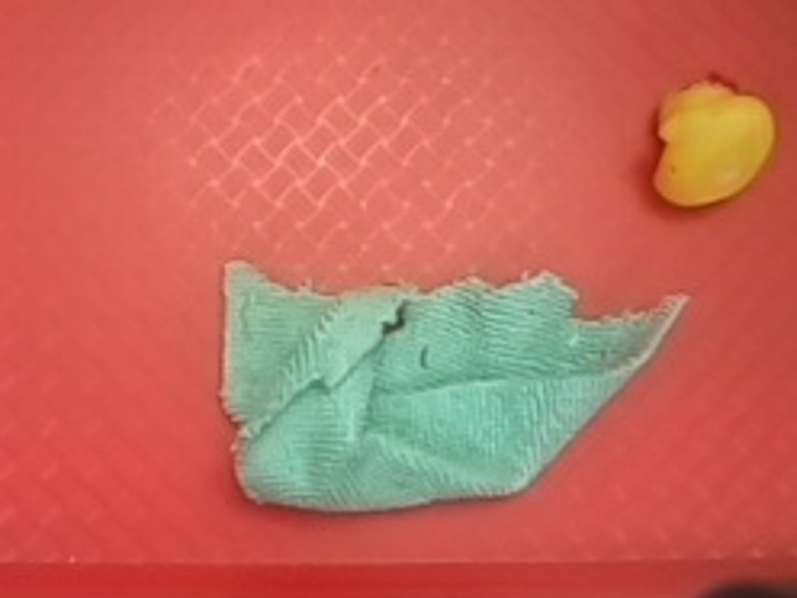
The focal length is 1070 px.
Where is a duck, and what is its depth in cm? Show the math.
Pixel: (711, 143)
Edges: (708, 207), (721, 86)
Span in the image = √((721 − 708)² + (207 − 86)²) = 122 px
Actual span ≈ 3.2 cm
Distance = focal length × actual span / span in the image = 1070 × 3.2 / 122 = 28.1 cm
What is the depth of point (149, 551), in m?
0.278
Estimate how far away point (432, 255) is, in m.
0.288
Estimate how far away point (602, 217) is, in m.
0.290
